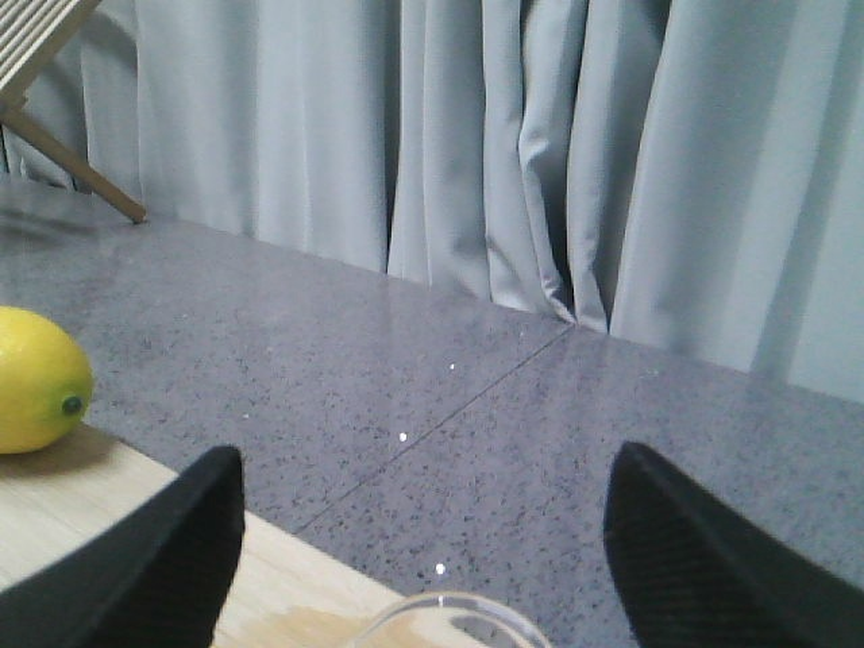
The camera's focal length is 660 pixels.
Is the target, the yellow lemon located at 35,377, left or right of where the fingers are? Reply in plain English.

With respect to the fingers, the yellow lemon located at 35,377 is located on the left.

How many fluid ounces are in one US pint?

There are 16 US fluid ounces in one US pint.

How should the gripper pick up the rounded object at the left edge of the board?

Close the jaws gently around its middle so that it doesn't roll away or get squashed.

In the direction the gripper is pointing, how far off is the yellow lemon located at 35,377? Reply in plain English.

Ignoring sideways offset, the yellow lemon located at 35,377 is ahead of the fingertips along the tool axis by 155 mm.

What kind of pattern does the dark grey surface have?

It is speckled with small, light-coloured flecks.

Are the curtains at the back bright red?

No, the curtains at the back are a pale bluish grey.

